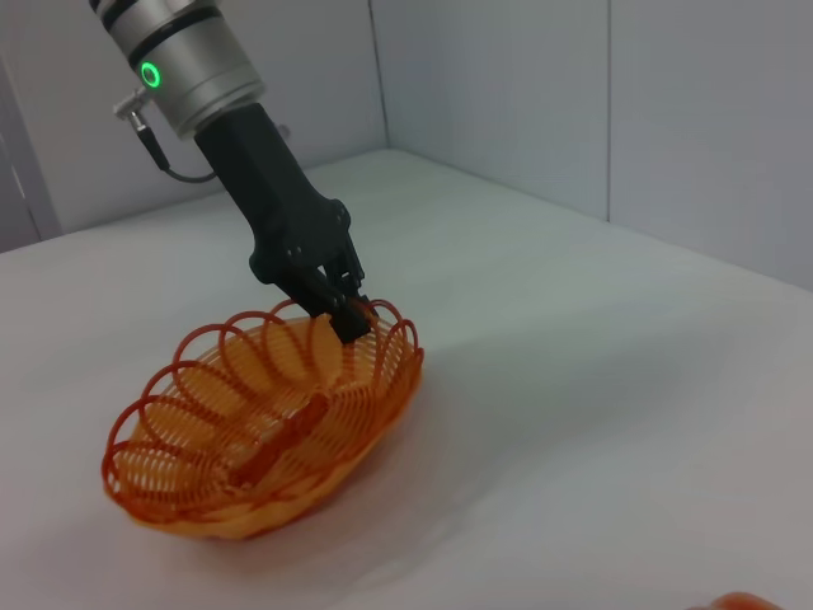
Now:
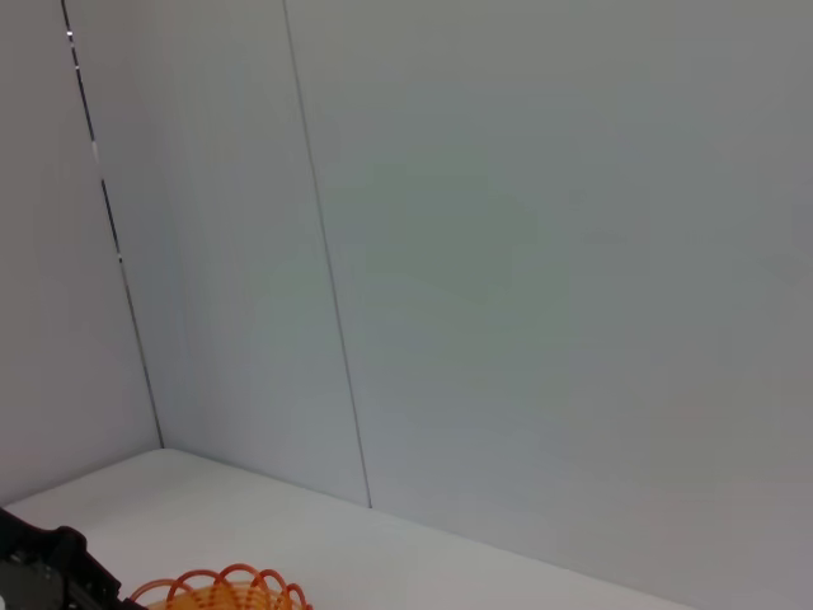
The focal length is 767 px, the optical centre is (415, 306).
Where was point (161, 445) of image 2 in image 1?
[388, 144]
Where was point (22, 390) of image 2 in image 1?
[263, 70]
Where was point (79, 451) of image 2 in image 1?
[312, 139]
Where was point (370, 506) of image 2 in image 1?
[607, 219]
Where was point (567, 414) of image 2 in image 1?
out of view
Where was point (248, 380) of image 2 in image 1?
[485, 76]
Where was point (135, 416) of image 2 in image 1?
[363, 110]
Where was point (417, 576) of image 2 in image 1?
[657, 285]
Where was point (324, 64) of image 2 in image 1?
out of view
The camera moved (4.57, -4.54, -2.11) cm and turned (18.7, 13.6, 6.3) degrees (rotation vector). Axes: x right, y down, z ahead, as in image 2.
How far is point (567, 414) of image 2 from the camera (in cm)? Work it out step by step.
In image 1: out of view, so can't triangulate
Depth ≈ 51.1 cm
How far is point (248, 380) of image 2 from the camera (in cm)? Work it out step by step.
In image 1: (485, 76)
Lens distortion: small
Without the rotation = (485, 76) rotated by (-18.7, -13.6, -6.3) degrees = (290, 337)
Disparity in y = 337 - 380 = -43 px
Pixels from centre = 337 - 306 = 31 px
Depth = (focal length * move down - pixels from centre * move ahead) / disparity = (767 * (-4.54) - 31 * (-2.11)) / (-43) = (-3482.18 - (-65.41)) / (-43) = -3416.77 / (-43) = 79.5 cm
